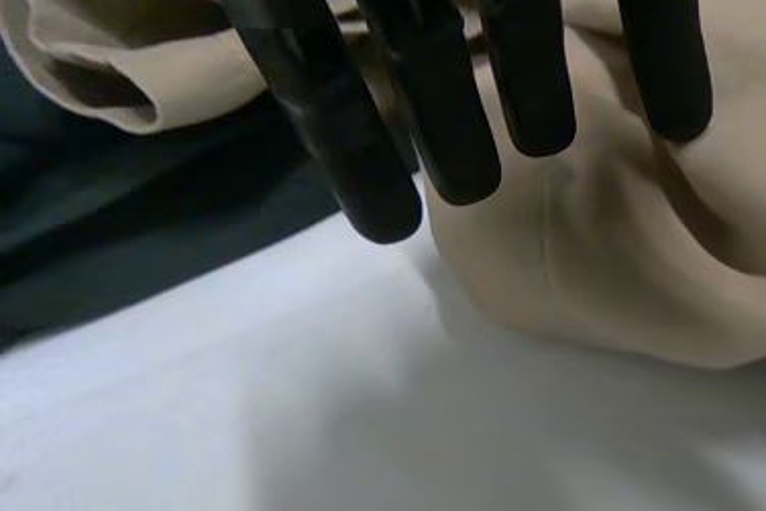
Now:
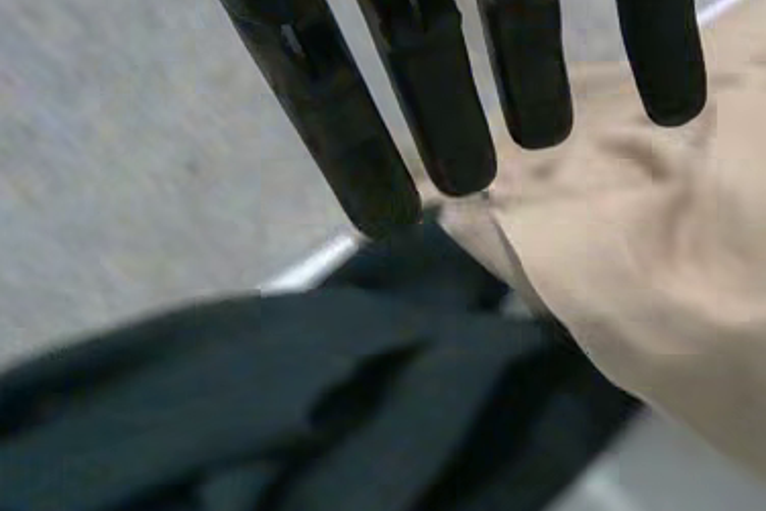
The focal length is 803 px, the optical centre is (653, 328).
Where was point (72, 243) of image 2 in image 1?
out of view
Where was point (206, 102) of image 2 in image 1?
out of view
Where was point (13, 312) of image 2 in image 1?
out of view
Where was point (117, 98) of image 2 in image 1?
out of view
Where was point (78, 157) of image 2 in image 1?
out of view
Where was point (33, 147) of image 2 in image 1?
out of view
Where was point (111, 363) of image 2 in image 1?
out of view
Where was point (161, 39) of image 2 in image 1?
out of view
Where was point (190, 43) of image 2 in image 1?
out of view
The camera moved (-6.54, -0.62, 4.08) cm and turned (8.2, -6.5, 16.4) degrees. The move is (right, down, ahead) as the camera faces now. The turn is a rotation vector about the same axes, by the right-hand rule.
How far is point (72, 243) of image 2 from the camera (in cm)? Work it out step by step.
In image 1: out of view, so can't triangulate
Estimated depth ≈ 54.7 cm
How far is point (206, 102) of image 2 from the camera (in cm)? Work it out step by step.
In image 1: out of view, so can't triangulate
Estimated depth ≈ 56.4 cm
